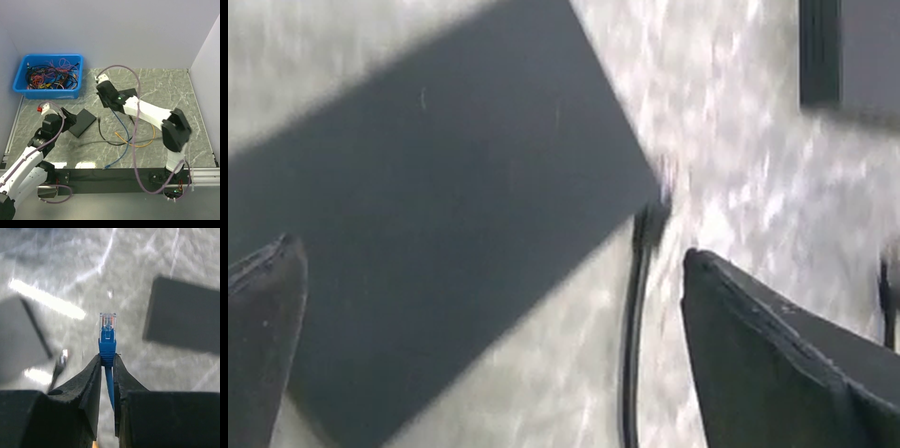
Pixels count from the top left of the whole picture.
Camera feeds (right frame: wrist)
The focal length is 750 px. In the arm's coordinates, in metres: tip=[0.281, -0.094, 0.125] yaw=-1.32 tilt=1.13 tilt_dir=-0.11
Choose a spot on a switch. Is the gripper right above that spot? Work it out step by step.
Switch: at (420, 198)
Going straight down, the gripper lands at: (326, 261)
Error right in the image: about 0.030 m
Error up in the image: about 0.020 m
Image right, in the arm's axes = (cos(yaw), sin(yaw)) = (cos(-1.32), sin(-1.32)) = (0.248, -0.969)
Image up, in the arm's axes = (-sin(yaw), cos(yaw)) = (0.969, 0.248)
Move = error right * image right + error up * image up = 0.030 * (0.248, -0.969) + 0.020 * (0.969, 0.248) = (0.027, -0.024) m
Goal = tip + move = (0.281, -0.094) + (0.027, -0.024) = (0.308, -0.118) m
Distance to move = sqrt(0.027^2 + (-0.024)^2) = 0.036 m
Lined up (within 0.02 m)? 0.036 >= 0.02, so no
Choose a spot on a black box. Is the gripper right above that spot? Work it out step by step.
Black box: at (885, 27)
Going straight down, the gripper lands at: (326, 261)
Error right in the image: about 0.310 m
Error up in the image: about 0.133 m
Image right, in the arm's axes = (cos(yaw), sin(yaw)) = (cos(-1.32), sin(-1.32)) = (0.248, -0.969)
Image up, in the arm's axes = (-sin(yaw), cos(yaw)) = (0.969, 0.248)
Move = error right * image right + error up * image up = 0.310 * (0.248, -0.969) + 0.133 * (0.969, 0.248) = (0.206, -0.267) m
Goal = tip + move = (0.281, -0.094) + (0.206, -0.267) = (0.487, -0.361) m
Distance to move = sqrt(0.206^2 + (-0.267)^2) = 0.337 m
Lined up (within 0.02 m)? 0.337 >= 0.02, so no
